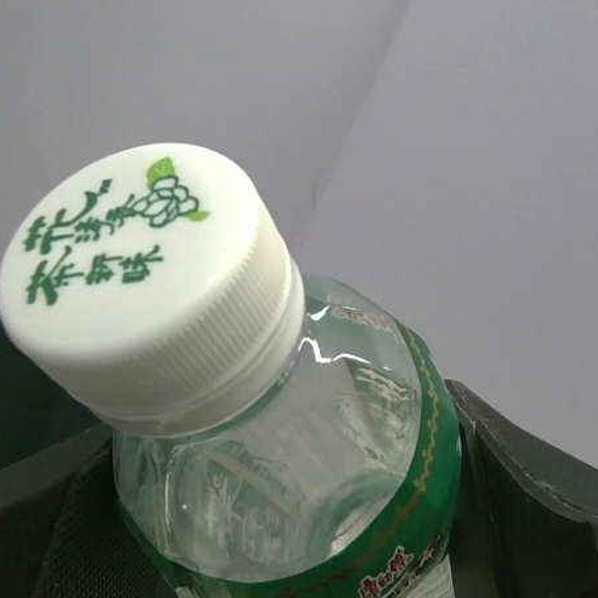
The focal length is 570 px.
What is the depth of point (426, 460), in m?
0.094
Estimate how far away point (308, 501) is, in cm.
8.7
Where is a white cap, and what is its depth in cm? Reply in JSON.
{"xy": [152, 294], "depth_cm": 6.9}
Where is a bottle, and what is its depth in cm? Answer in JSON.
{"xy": [264, 387], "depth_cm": 8.2}
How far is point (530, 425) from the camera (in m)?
0.805
